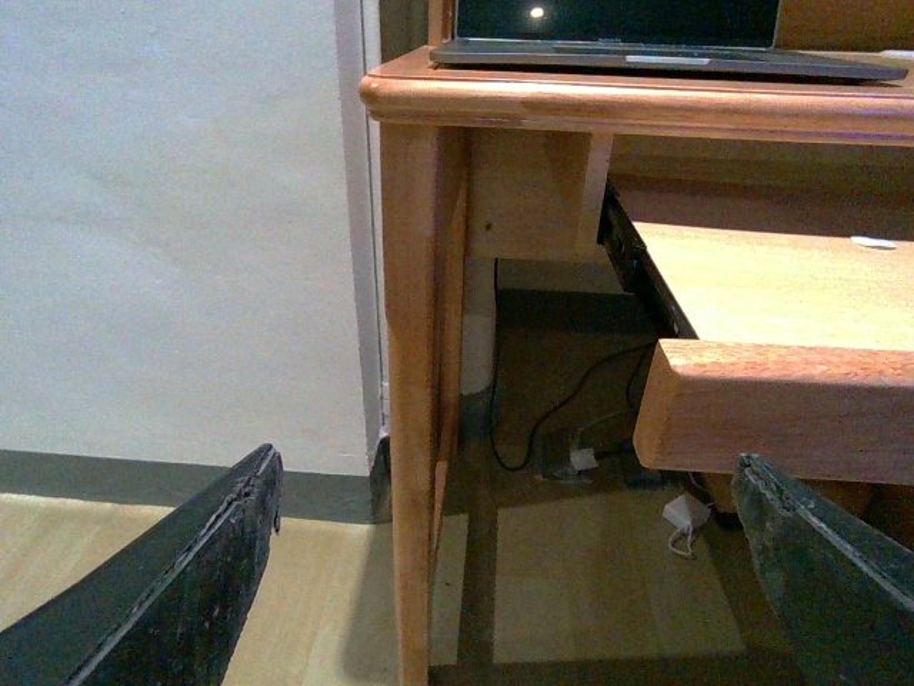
How much more must the gripper move forward for its fingers to be level with the desk leg at (412, 402)? Report lengths in cm. Use a full sentence.
Answer:
The axial distance from the jaws to the desk leg at (412, 402) is 30.7 cm.
Do I correct left or right to get aligned with the desk leg at (412, 402)? Use a full sentence.
Answer:
With respect to the fingers, the desk leg at (412, 402) is located on the left.
